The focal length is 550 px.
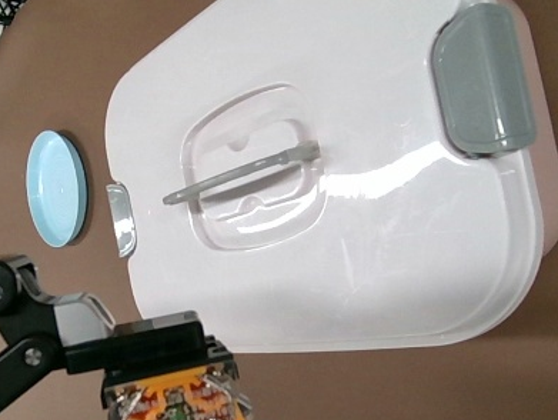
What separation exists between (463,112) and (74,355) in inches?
8.14

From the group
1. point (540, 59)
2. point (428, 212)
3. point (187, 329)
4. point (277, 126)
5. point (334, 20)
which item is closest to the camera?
point (187, 329)

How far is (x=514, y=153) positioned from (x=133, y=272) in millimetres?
305

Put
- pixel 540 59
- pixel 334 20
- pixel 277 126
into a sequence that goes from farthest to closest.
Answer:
pixel 540 59 → pixel 277 126 → pixel 334 20

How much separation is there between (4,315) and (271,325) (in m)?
0.24

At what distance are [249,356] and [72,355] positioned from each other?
1.585 ft

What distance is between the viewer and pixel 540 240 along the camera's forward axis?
0.861ft

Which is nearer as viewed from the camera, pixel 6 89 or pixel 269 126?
pixel 269 126

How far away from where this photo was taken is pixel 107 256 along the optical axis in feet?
2.60

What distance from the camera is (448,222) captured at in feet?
0.91

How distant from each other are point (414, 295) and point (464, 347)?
177 mm

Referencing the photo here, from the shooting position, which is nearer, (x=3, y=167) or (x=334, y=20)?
(x=334, y=20)

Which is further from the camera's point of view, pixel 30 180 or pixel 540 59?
pixel 30 180

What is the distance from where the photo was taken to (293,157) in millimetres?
328

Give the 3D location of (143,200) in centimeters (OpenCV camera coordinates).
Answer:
(-11.0, -0.7, 44.1)

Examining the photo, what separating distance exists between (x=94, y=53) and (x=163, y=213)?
1.457ft

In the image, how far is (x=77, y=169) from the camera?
806mm

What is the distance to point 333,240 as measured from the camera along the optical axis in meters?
0.32

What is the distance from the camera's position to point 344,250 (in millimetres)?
318

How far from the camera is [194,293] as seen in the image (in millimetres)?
406

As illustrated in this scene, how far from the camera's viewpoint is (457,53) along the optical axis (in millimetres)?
269

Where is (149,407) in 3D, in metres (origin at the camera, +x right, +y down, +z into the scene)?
(-0.031, 0.048, 0.128)

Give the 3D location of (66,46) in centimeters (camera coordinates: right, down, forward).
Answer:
(-32.2, -24.7, 82.2)
